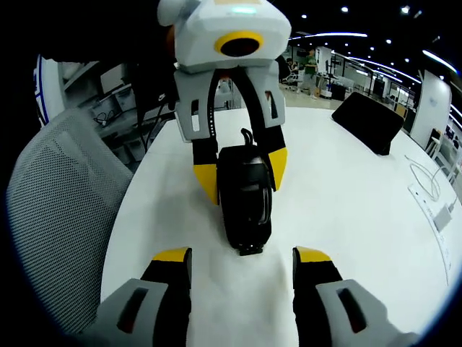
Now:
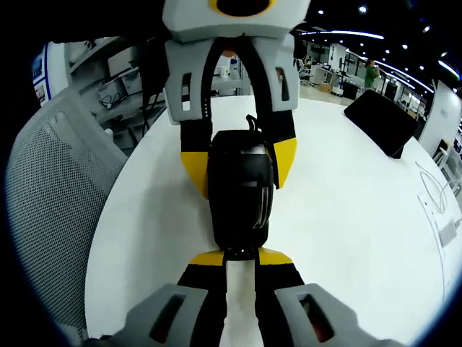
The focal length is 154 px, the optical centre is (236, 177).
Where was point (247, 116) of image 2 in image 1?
[242, 130]
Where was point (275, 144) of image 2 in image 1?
[269, 154]
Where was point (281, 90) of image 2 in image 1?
[270, 109]
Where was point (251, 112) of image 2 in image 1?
[245, 126]
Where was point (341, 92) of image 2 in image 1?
[329, 94]
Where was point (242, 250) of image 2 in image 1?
[252, 245]
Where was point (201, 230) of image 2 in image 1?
[210, 231]
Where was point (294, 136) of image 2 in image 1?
[284, 146]
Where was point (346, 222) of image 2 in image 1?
[337, 214]
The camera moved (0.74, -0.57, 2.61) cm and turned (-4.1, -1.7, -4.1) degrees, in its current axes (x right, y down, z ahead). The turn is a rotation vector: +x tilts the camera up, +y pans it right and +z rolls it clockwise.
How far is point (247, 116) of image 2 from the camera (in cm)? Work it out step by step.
In image 1: (242, 130)
Lens distortion: small
Without the rotation = (242, 130) rotated by (4.1, 1.7, 4.1) degrees = (251, 118)
Shift in x = 251 - 247 = 4 px, too small to triangulate
Depth by eye: about 29.9 cm
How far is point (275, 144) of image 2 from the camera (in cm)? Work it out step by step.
In image 1: (269, 154)
Lens distortion: small
Without the rotation = (269, 154) rotated by (4.1, 1.7, 4.1) degrees = (276, 145)
Shift in x = 276 - 275 = 1 px, too small to triangulate
Depth by eye: about 11.3 cm
